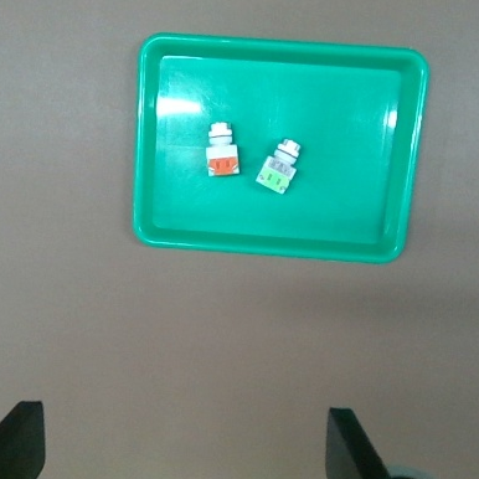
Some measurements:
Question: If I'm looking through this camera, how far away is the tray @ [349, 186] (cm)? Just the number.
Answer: 60.5

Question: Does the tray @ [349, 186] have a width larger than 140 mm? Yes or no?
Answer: Yes

